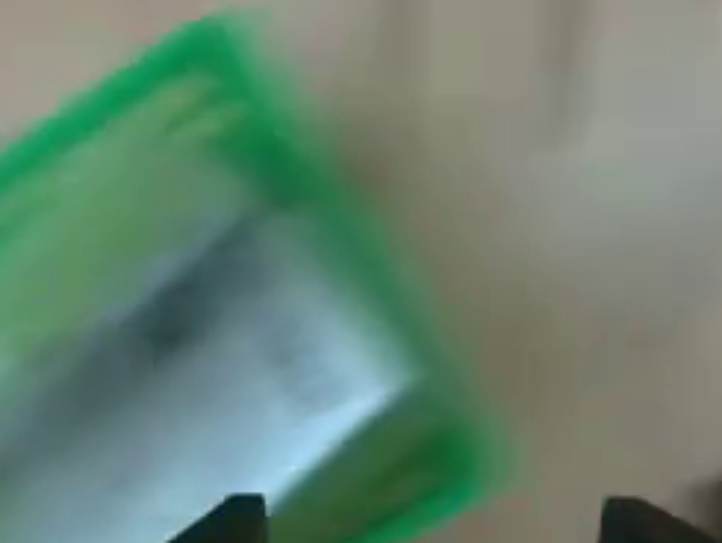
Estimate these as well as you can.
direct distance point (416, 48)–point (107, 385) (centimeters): 13
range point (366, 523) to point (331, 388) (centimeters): 4
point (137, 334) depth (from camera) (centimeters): 24
